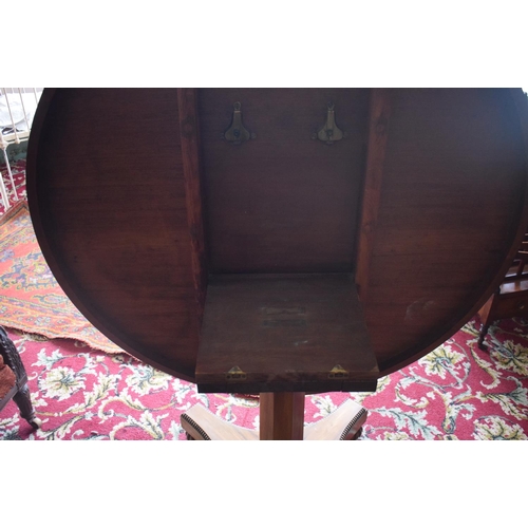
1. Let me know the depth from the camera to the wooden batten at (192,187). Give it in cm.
164
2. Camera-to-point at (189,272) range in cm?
178
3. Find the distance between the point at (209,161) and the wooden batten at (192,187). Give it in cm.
8
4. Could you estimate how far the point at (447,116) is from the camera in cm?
160
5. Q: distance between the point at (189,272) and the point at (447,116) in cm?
69
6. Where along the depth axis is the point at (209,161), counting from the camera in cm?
167
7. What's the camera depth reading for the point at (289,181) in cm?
170
